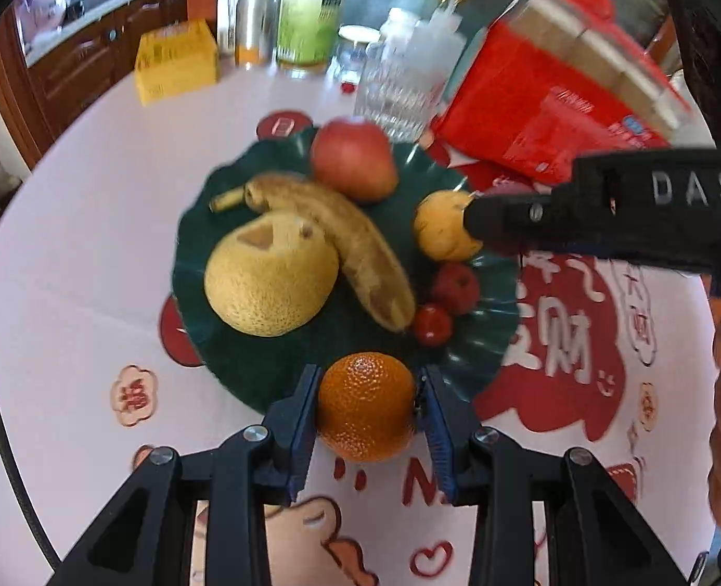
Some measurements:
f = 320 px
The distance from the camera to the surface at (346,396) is 96 millimeters.
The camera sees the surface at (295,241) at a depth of 153 millimeters.
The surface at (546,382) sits 219 millimeters from the camera.
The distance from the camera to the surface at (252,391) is 156 millimeters.
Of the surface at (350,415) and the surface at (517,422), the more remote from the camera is the surface at (517,422).
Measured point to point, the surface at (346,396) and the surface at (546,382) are 202 millimeters apart.
